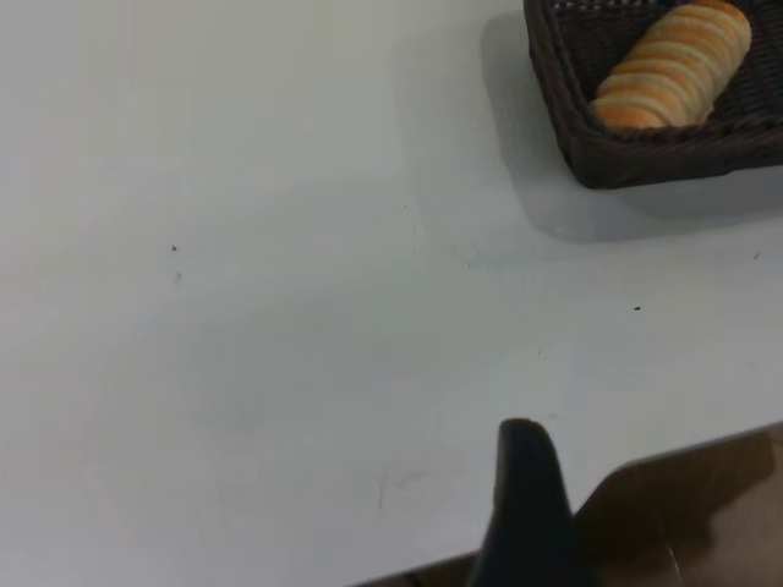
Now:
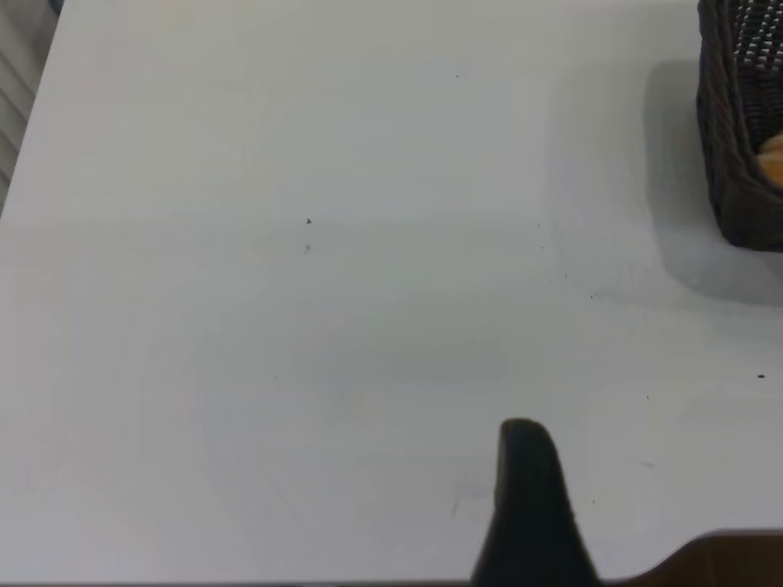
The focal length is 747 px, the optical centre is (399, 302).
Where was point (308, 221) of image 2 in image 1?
[174, 249]
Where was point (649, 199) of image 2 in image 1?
[503, 159]
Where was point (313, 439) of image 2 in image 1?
[225, 469]
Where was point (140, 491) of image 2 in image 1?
[55, 564]
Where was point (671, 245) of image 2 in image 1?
[532, 200]
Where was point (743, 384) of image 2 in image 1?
[621, 320]
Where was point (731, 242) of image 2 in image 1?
[586, 186]
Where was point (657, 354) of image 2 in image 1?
[539, 308]
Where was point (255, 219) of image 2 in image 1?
[115, 256]
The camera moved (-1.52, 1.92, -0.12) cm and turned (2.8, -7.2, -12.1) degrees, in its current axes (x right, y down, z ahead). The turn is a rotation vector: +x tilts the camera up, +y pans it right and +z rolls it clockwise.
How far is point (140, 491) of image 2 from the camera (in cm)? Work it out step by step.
In image 1: (55, 564)
Lens distortion: small
Without the rotation = (55, 564) rotated by (-2.8, 7.2, 12.1) degrees = (110, 525)
Parallax in y = 525 - 491 = 34 px
Pixels from centre = 525 - 302 = 223 px
Depth = (focal length * move down - pixels from centre * move ahead) / parallax = (747 * 1.92 - 223 * (-0.12)) / 34 = (1434.24 - (-26.76)) / 34 = 1461 / 34 = 43.0 cm
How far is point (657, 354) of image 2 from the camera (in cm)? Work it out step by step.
In image 1: (539, 308)
Lens distortion: small
Without the rotation = (539, 308) rotated by (-2.8, 7.2, 12.1) degrees = (630, 385)
Parallax in y = 385 - 354 = 31 px
Pixels from centre = 385 - 302 = 83 px
Depth = (focal length * move down - pixels from centre * move ahead) / parallax = (747 * 1.92 - 83 * (-0.12)) / 31 = (1434.24 - (-9.96)) / 31 = 1444.2 / 31 = 46.6 cm
